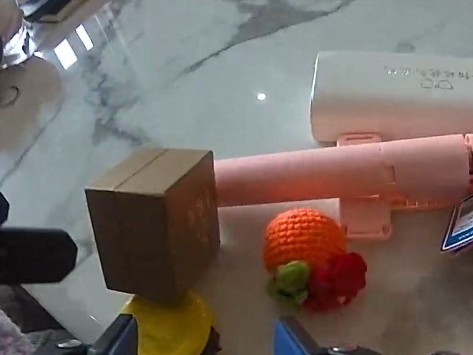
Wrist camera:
- If objects in the photo were listed from top to bottom, which of the pink selfie stick at pixel column 372, row 175 or the orange knitted ball at pixel column 300, row 235 would come later?
= the orange knitted ball
- Of the two sideways gaps around the pink selfie stick at pixel column 372, row 175, is the gap to the left border the larger one?
= yes
- If objects are stored in an array ordered by image column, with index 0 at the left, which gets the last index: the pink selfie stick at pixel column 372, row 175 or the orange knitted ball at pixel column 300, row 235?
= the pink selfie stick
